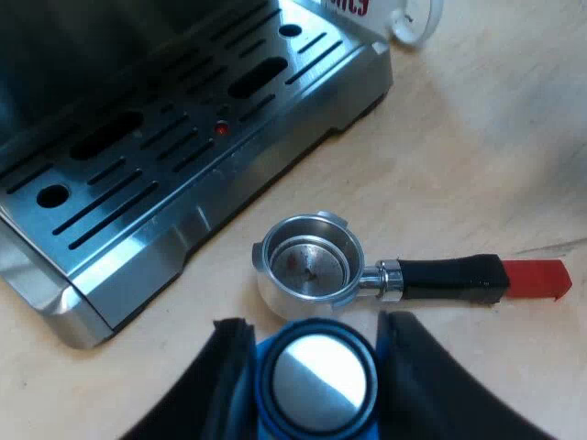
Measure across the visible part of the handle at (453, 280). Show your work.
Physical size ≈ 2.6 cm
Edges: (453, 258), (453, 299)
Size in pixels = 299 − 258 = 41 px
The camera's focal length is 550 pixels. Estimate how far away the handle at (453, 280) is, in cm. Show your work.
Depth = focal length × physical size ÷ size in pixels = 550 × 2.6 ÷ 41 = 34.9 cm
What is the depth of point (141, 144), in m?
0.37
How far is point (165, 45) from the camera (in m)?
0.43
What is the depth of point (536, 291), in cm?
36.6
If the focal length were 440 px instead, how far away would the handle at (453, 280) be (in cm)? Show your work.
Depth = focal length × physical size ÷ size in pixels = 440 × 2.6 ÷ 41 = 27.9 cm
